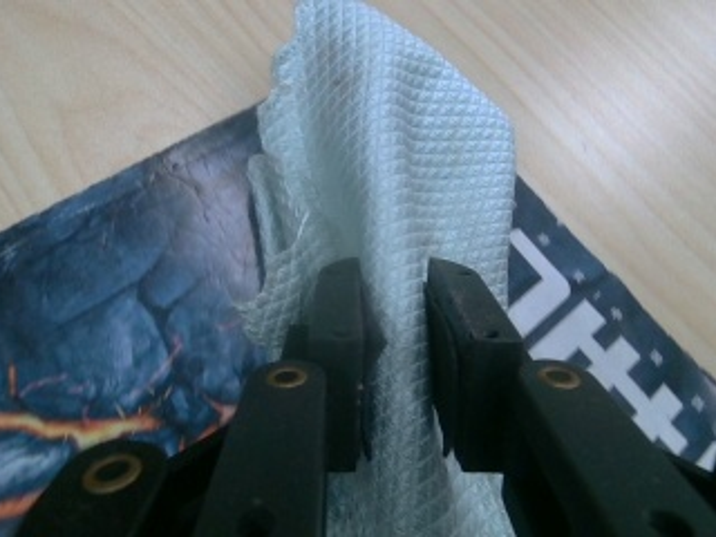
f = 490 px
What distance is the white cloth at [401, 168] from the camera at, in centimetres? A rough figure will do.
9

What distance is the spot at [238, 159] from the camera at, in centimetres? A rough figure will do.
12

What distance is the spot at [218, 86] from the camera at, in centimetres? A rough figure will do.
14

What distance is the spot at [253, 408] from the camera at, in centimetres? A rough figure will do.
6

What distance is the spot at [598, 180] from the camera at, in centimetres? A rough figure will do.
16

